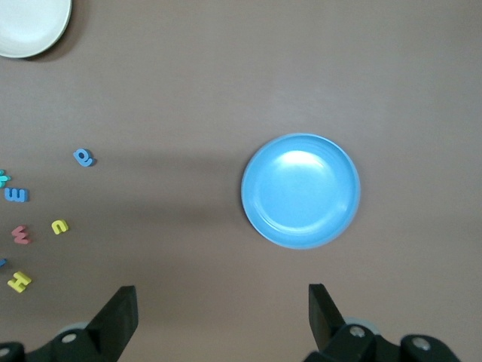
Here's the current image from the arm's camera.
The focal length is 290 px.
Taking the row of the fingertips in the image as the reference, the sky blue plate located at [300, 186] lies above it.
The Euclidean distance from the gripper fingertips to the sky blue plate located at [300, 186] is 37 centimetres.
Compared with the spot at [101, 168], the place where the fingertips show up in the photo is lower.
